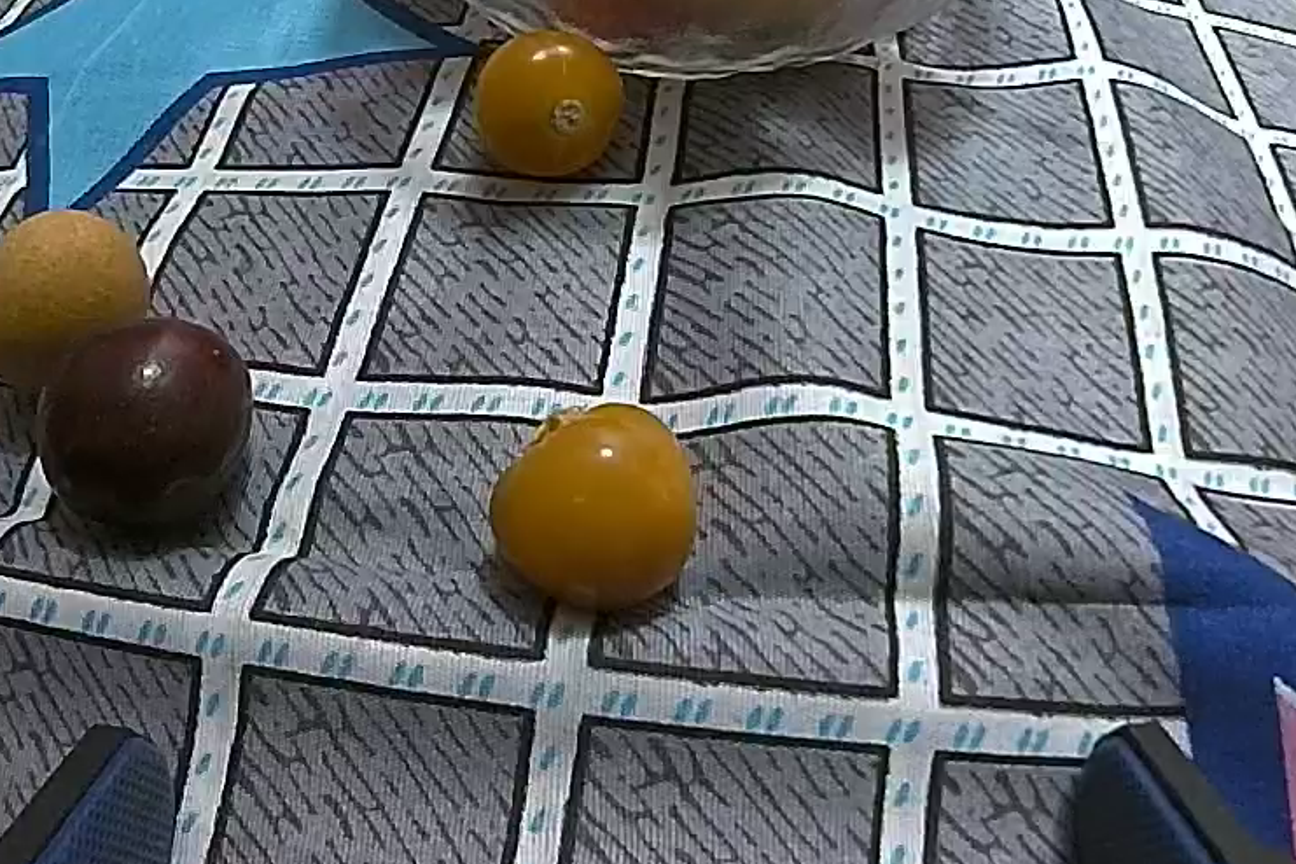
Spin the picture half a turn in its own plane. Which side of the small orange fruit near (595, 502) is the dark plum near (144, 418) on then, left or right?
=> right
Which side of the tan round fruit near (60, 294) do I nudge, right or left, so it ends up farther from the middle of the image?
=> right
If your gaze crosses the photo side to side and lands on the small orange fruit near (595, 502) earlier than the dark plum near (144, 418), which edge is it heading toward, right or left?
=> left
